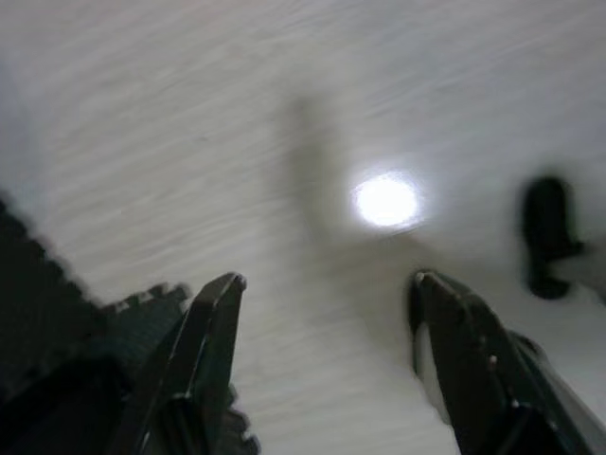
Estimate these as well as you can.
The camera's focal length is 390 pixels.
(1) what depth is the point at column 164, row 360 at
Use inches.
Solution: ~3 inches
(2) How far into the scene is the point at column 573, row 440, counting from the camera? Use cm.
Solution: ~6 centimeters
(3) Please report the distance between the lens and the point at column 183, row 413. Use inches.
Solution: ~3 inches
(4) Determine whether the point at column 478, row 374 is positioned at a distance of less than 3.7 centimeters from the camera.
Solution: nope
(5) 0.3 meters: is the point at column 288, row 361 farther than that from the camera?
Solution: yep
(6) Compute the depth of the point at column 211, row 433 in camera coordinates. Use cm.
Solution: ~8 centimeters
